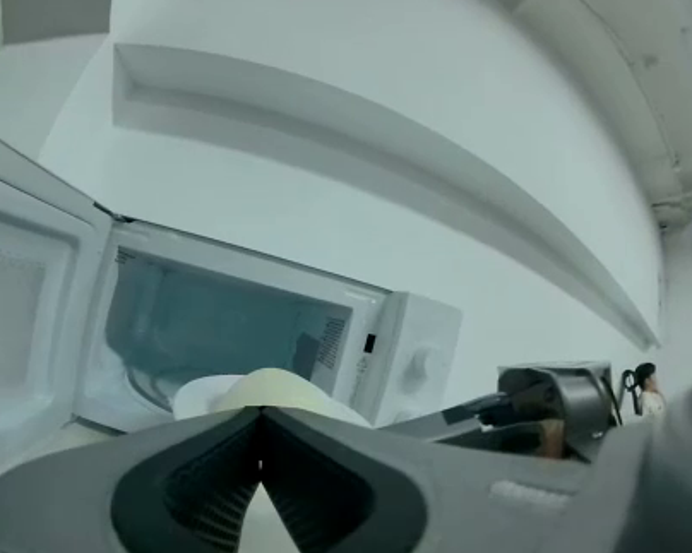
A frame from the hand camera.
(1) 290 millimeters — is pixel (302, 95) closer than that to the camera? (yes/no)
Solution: No.
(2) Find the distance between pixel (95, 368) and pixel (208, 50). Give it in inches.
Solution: It comes to 26.8 inches.
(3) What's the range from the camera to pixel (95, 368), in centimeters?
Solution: Around 19.2 centimeters.
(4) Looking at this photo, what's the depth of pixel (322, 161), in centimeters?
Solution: About 69.0 centimeters from the camera.
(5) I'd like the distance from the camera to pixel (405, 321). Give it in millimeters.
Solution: Somewhere near 302 millimeters.
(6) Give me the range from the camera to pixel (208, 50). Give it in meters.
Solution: 0.423 meters, roughly.
